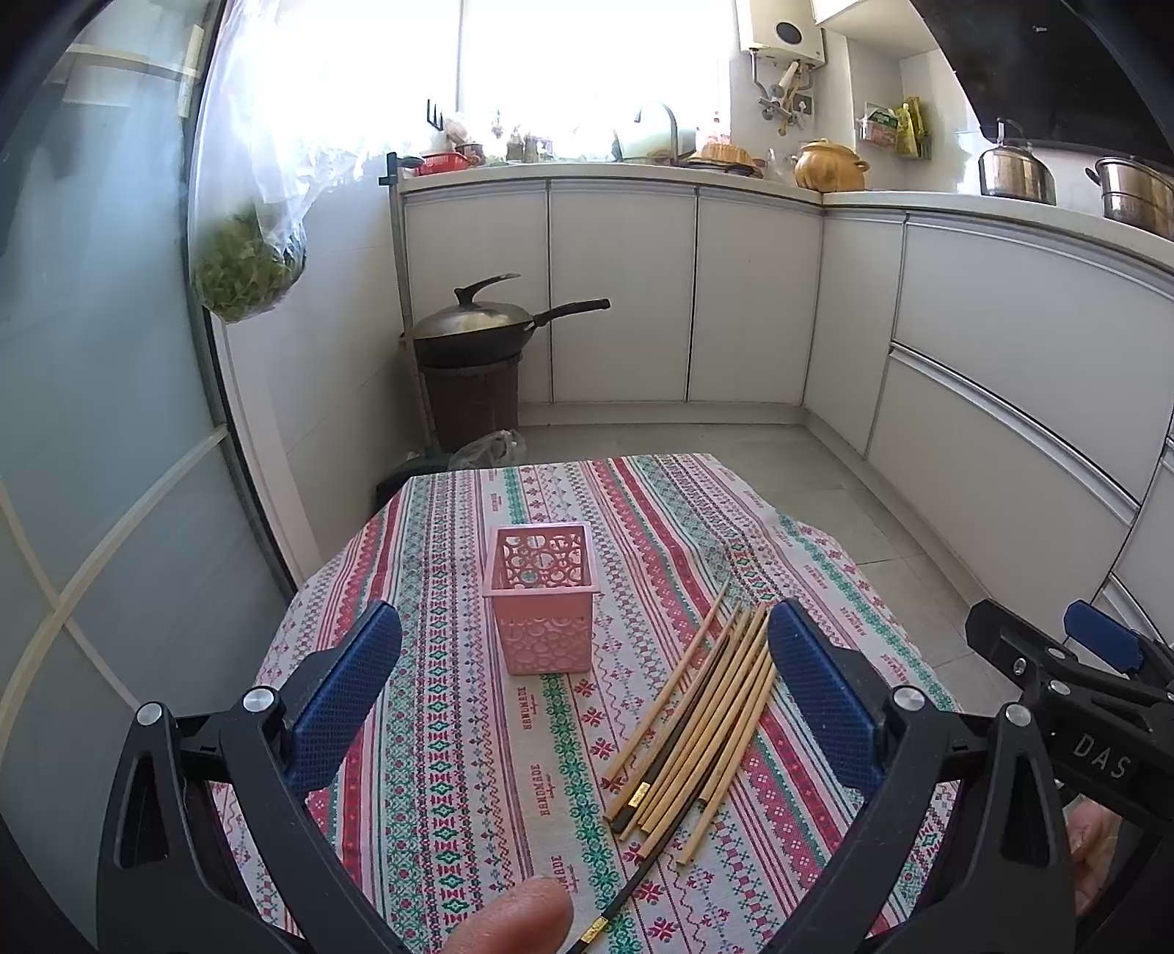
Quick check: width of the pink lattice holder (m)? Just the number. 0.070
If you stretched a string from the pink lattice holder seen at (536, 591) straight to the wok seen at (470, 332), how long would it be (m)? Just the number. 0.740
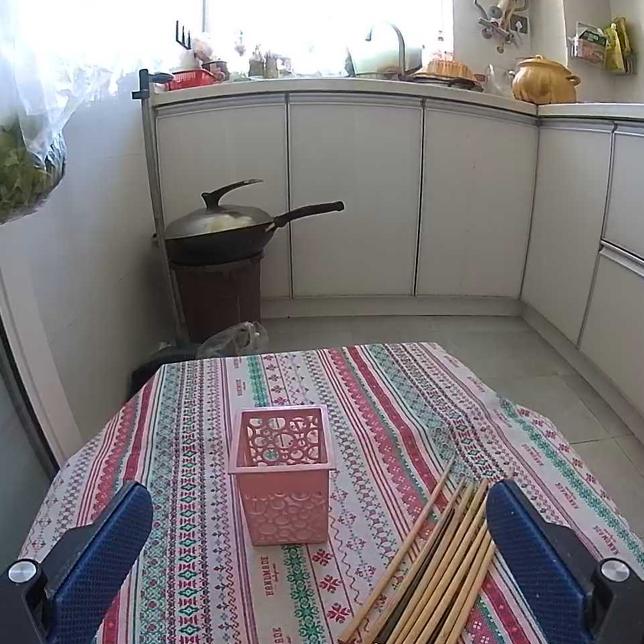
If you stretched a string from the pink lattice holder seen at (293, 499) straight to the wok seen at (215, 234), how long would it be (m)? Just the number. 0.746
